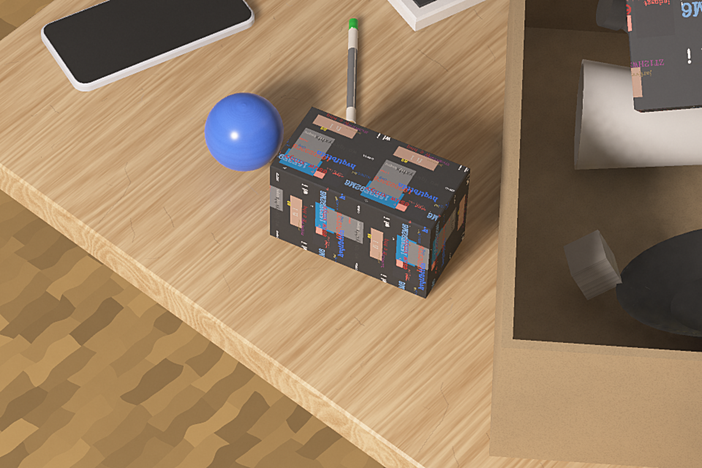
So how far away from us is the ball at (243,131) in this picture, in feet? It's 6.0 ft away.
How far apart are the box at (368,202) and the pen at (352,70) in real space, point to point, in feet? Looks like 0.6 ft.
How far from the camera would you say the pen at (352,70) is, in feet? The camera is 6.3 ft from the pen at (352,70).
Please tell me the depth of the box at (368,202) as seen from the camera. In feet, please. I'd estimate 5.7 ft.
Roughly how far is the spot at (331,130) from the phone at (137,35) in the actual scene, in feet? My estimate is 0.7 ft.
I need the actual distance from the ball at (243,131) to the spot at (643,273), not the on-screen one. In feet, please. It's about 1.0 ft.
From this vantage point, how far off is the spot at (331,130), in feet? 5.9 ft or so.
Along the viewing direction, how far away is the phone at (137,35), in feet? 6.3 ft, roughly.
